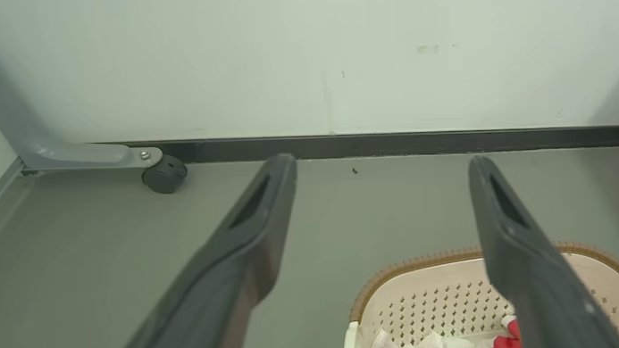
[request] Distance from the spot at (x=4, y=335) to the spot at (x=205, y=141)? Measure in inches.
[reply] 14.5 in
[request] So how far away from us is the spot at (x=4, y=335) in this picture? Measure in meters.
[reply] 0.596 m
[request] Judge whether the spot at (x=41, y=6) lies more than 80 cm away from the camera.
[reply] no
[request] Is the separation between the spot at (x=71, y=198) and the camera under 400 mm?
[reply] no
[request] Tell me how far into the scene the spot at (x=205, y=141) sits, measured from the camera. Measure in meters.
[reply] 0.752 m
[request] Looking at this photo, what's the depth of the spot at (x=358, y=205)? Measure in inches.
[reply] 26.6 in
